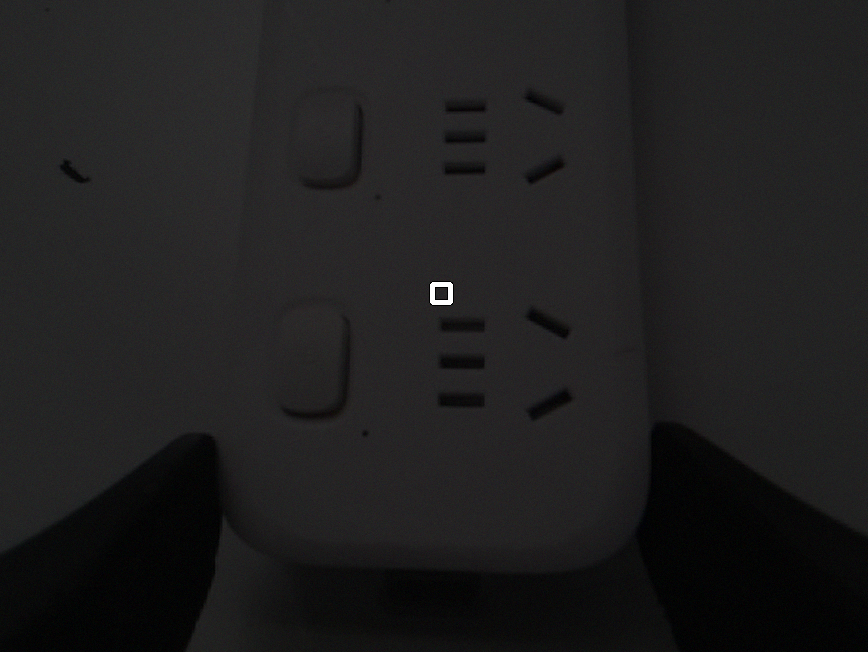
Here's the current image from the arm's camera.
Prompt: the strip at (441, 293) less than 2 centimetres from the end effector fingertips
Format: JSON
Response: {"answer": false}

